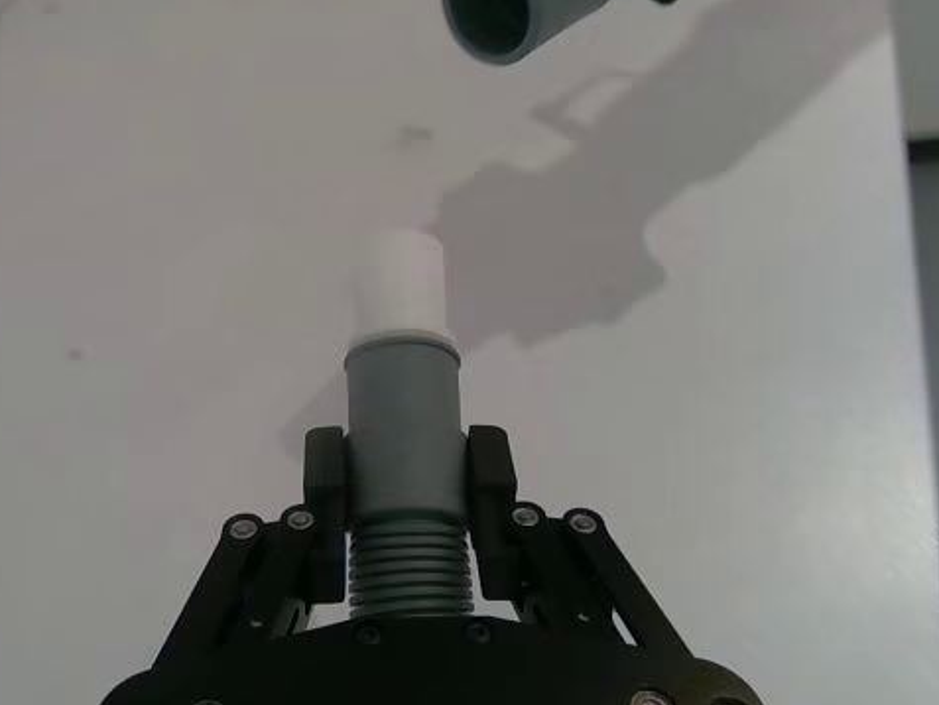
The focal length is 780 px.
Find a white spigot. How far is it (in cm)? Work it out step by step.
Location: (398, 288)
Edge pixels: (360, 287), (444, 286)
Span in pixels = sqrt((444 - 360)^2 + (287 - 286)^2) = 84 px
True span ≈ 2.0 cm
Depth = focal length * true span / span in pixels = 780 * 2.0 / 84 = 18.6 cm
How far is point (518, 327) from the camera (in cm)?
31.2
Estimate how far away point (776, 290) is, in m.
0.291
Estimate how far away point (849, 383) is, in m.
0.269
